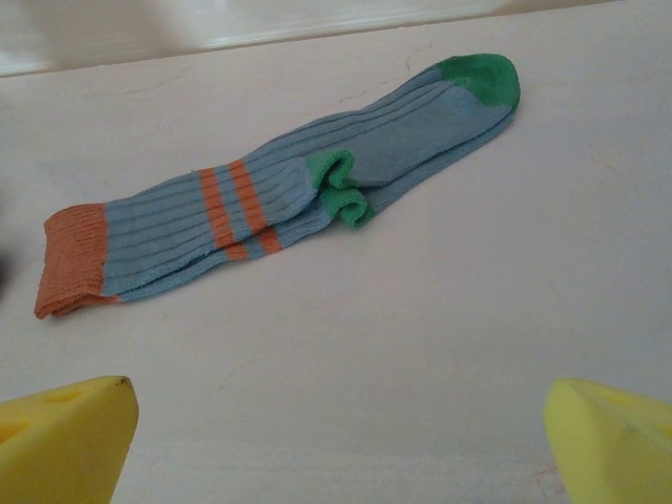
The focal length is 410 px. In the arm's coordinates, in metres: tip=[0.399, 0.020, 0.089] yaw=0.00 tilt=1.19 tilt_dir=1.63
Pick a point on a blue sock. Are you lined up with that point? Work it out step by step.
Blue sock: pixel (282, 200)
Where the gripper would land, going straight down: (368, 478)
Gap right in the image ~ -0.041 m
Gap up in the image ~ 0.139 m
Image right, in the arm's axes = (cos(yaw), sin(yaw)) = (cos(0.00), sin(0.00)) = (1.000, 0.000)
Image up, in the arm's axes = (-sin(yaw), cos(yaw)) = (0.000, 1.000)
Move = gap right * image right + gap up * image up = -0.041 * (1.000, 0.000) + 0.139 * (0.000, 1.000) = (-0.041, 0.139) m
Goal = tip + move = (0.399, 0.020) + (-0.041, 0.139) = (0.358, 0.159) m
Distance to move = sqrt((-0.041)**2 + 0.139**2) = 0.145 m
Lined up (within 0.02 m)? 0.145 >= 0.02, so no
